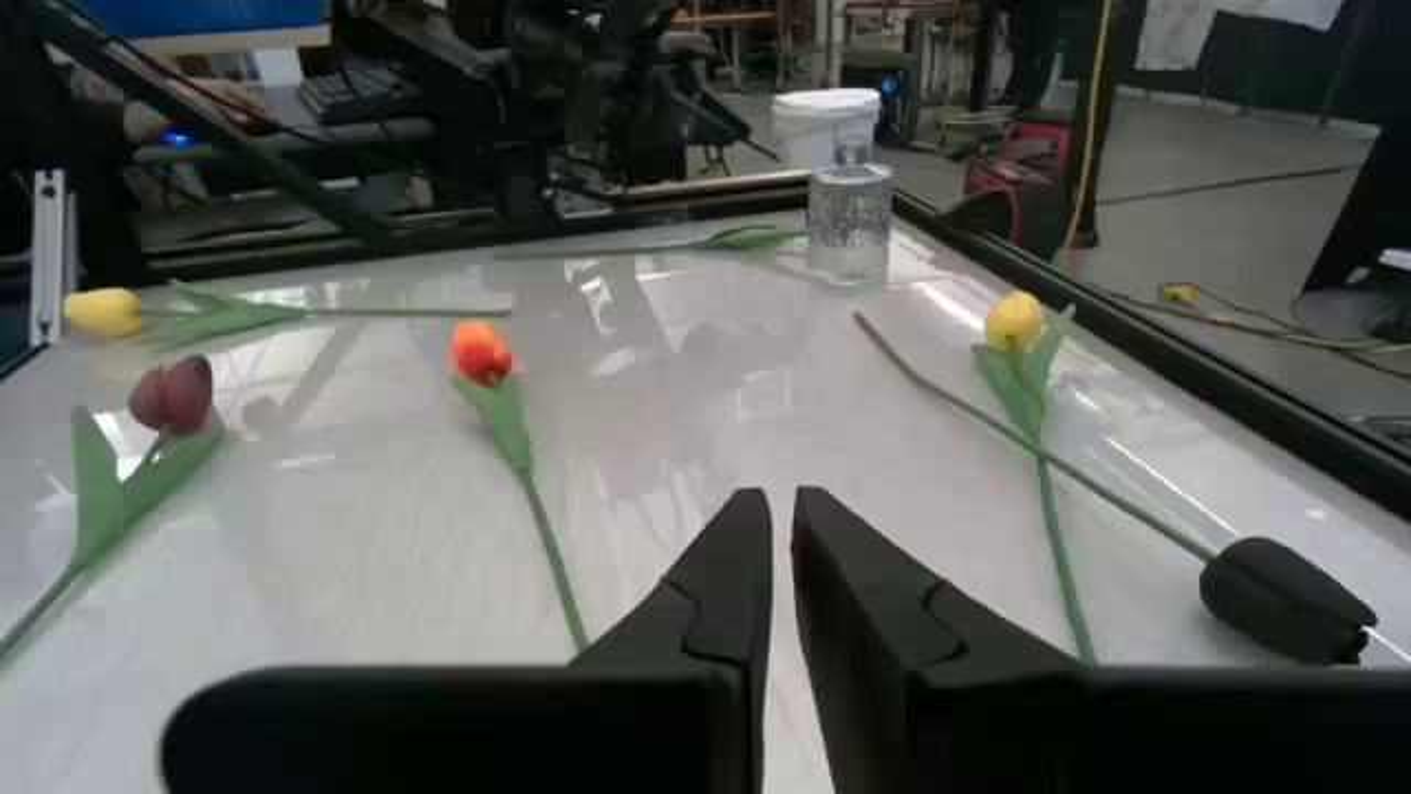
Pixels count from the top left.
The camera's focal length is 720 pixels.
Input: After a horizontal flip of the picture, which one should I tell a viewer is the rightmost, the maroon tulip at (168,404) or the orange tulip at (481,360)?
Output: the maroon tulip
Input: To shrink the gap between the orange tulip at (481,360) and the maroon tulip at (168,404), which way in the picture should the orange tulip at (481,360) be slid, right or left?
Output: left
